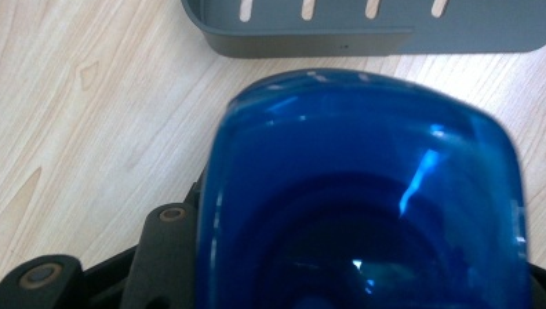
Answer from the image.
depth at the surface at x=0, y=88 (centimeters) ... 20.7
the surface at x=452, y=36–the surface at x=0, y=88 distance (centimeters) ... 30.6
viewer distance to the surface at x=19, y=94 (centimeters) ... 20.6
